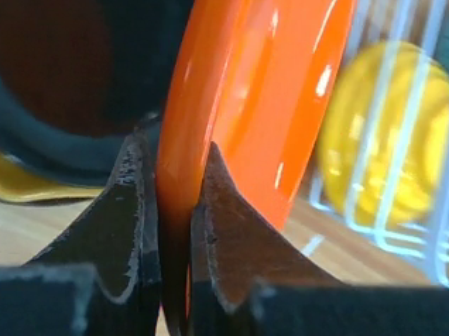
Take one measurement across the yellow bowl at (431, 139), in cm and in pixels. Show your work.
Actual size: about 11.5 cm
Edge pixels: (360, 222), (413, 45)
Apparent size = sqrt((413 - 360)^2 + (222 - 45)^2) = 185 px
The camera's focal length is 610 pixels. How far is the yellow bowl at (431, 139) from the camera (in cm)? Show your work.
Depth = focal length * actual size / apparent size = 610 * 11.5 / 185 = 37.9 cm
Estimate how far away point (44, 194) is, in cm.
25.4
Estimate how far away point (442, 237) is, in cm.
28.9
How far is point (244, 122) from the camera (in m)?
0.18
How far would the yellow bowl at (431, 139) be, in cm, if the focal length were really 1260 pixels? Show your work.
Depth = focal length * actual size / apparent size = 1260 * 11.5 / 185 = 78.3 cm
